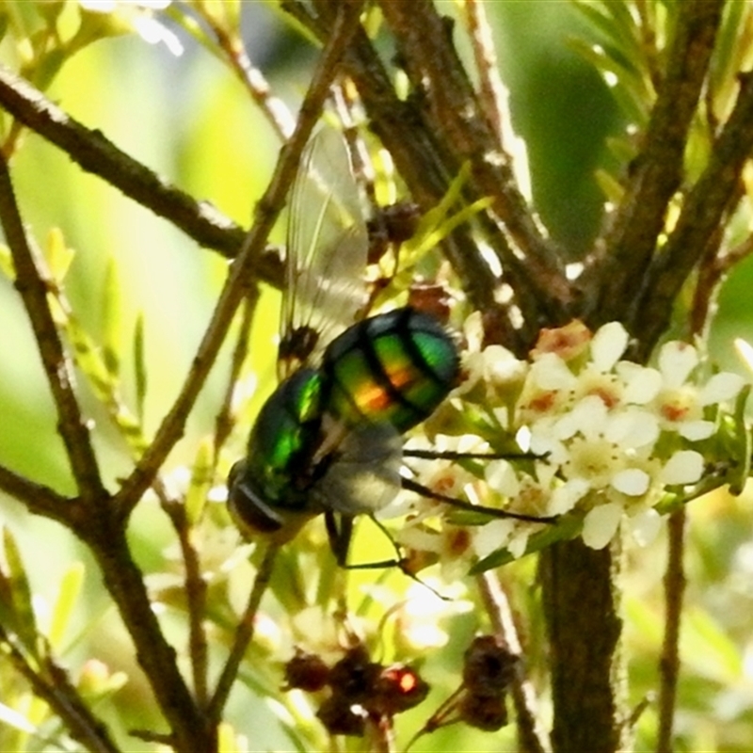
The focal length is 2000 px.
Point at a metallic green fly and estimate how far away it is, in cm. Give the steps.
Pixel: (337, 375)
Edges: (337, 559), (341, 137)
Span in the image = sqrt((341 - 337)**2 + (559 - 137)**2) = 422 px
Real span ~ 1.5 cm
Depth = focal length * real span / span in the image = 2000 * 1.5 / 422 = 7.1 cm
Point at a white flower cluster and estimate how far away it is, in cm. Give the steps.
Pixel: (582, 438)
Edges: (398, 536), (737, 376)
Span in the image = sqrt((737 - 398)**2 + (536 - 376)**2) = 375 px
Real span ~ 1.2 cm
Depth = focal length * real span / span in the image = 2000 * 1.2 / 375 = 6.4 cm
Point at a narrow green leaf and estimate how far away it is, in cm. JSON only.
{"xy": [111, 318], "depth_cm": 7.5}
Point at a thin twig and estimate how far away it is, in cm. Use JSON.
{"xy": [191, 599], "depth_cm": 6.8}
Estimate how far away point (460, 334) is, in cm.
6.8
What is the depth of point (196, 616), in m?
0.07
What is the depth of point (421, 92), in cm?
7.3
